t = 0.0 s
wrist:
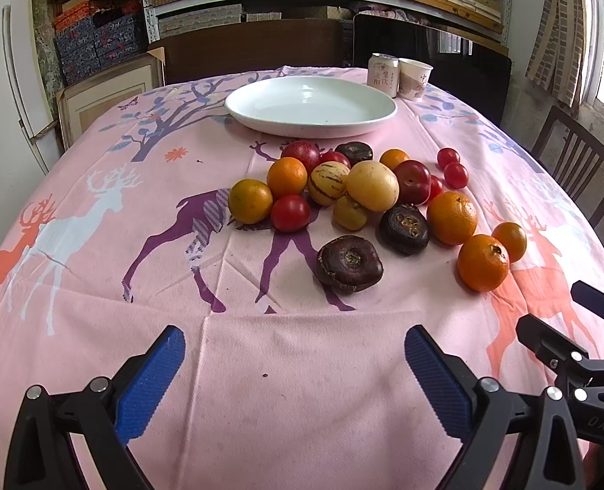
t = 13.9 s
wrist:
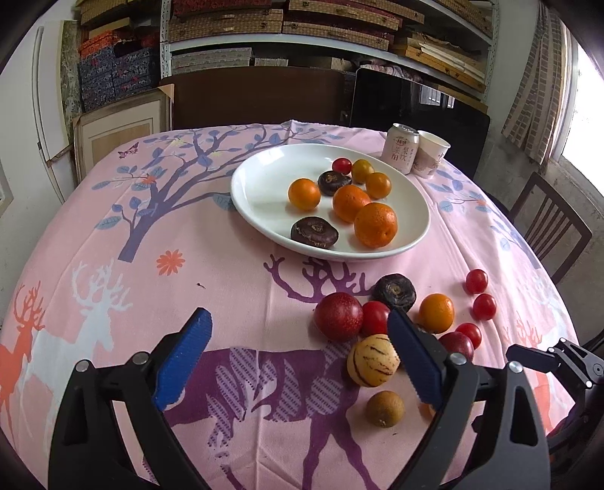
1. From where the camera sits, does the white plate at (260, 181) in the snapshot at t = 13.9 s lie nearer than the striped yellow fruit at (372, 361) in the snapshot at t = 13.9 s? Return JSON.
{"value": false}
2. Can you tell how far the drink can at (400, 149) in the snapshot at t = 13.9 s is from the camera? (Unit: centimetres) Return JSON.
{"value_cm": 36.8}
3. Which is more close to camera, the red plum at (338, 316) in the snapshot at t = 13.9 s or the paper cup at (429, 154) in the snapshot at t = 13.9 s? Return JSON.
{"value": "red plum"}
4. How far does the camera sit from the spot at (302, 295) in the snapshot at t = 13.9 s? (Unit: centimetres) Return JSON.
{"value_cm": 20.4}
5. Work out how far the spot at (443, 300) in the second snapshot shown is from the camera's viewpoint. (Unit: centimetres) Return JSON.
{"value_cm": 17.4}
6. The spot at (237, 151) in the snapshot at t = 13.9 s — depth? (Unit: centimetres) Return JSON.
{"value_cm": 40.5}
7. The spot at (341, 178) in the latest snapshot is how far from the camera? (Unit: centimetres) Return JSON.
{"value_cm": 30.2}
